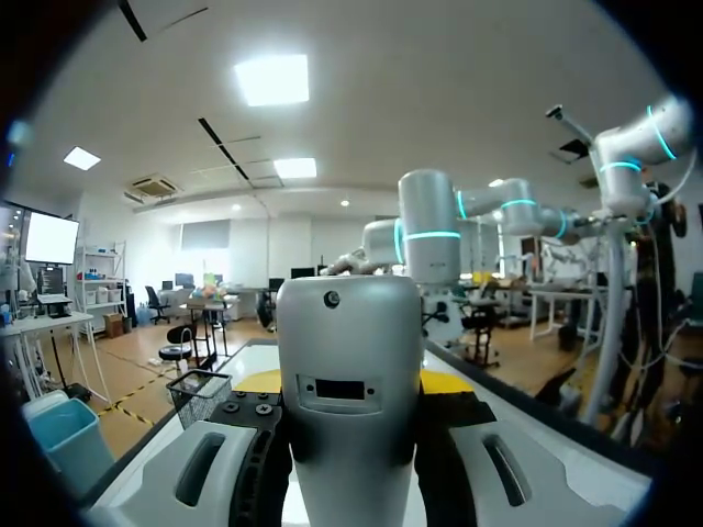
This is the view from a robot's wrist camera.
Query: Estimate the distance between the camera and the surface at 218,245. Give it in cm.
Result: 468
Query: how far away is the surface at 223,155 from the camera in this shot
Give it in cm.
Result: 244
Query: In this picture, how far from the camera is the surface at 338,75 in cm?
Result: 141
Query: Range to the surface at 216,237 in cm?
Result: 468
